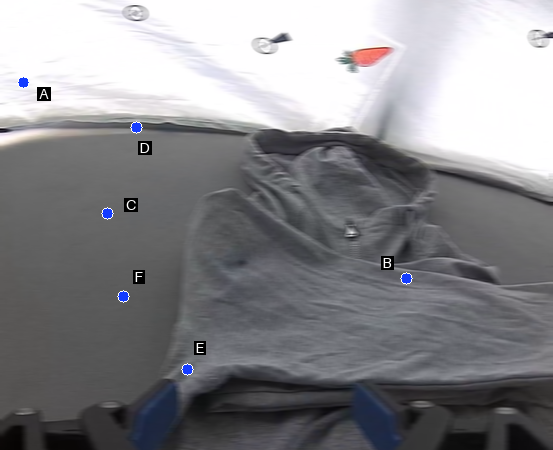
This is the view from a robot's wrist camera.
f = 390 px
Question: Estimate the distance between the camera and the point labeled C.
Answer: 396mm.

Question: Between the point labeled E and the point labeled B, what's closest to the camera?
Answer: The point labeled E.

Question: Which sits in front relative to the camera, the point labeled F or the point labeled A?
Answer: The point labeled F.

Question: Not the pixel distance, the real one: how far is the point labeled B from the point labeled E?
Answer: 199mm.

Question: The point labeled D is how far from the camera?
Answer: 585mm.

